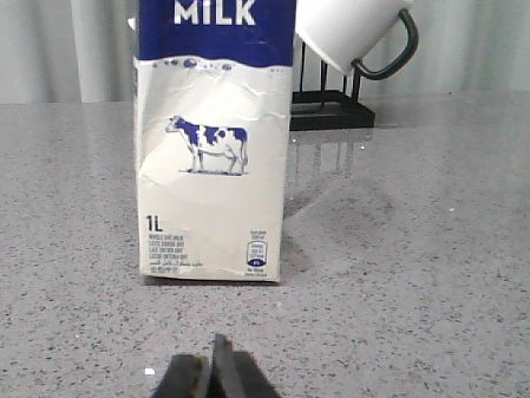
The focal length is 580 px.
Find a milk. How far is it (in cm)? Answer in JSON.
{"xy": [215, 59], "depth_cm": 25.6}
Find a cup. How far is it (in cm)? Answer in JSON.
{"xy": [341, 30], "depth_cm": 52.3}
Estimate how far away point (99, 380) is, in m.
0.236
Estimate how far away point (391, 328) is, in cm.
26.5
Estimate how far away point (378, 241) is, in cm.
35.0
